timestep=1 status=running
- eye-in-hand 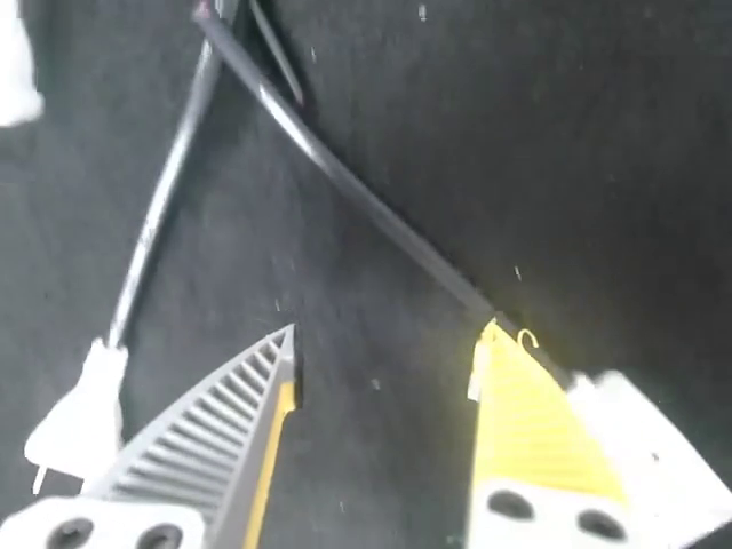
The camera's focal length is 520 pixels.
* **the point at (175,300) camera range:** 14.4 cm
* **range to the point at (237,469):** 8.4 cm
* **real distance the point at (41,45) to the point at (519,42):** 11.3 cm
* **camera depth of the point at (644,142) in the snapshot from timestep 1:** 13.2 cm
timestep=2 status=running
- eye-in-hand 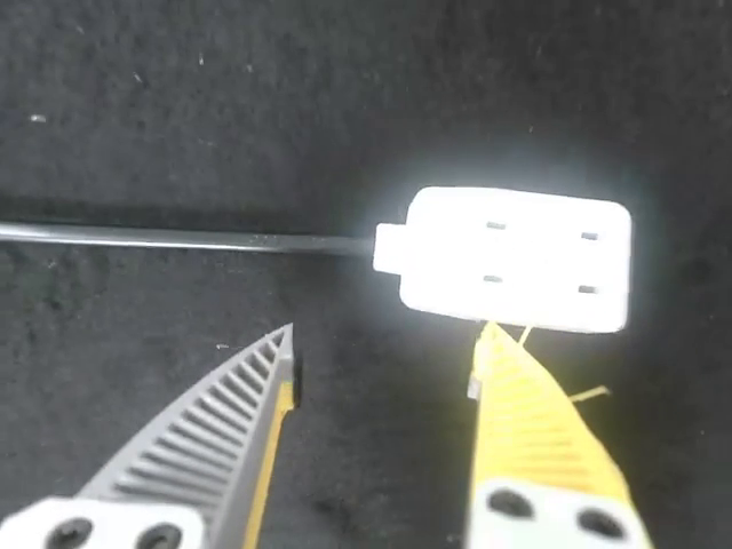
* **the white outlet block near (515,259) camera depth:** 12.9 cm
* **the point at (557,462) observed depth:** 8.6 cm
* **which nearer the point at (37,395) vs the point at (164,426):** The point at (164,426)
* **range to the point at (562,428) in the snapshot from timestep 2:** 9.3 cm
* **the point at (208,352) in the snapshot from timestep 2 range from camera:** 14.9 cm
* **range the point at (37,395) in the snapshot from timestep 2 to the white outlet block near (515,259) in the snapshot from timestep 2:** 13.7 cm
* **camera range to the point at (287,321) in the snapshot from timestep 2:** 14.8 cm
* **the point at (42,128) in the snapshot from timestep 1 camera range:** 12.9 cm
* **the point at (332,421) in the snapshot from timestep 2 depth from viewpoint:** 15.5 cm
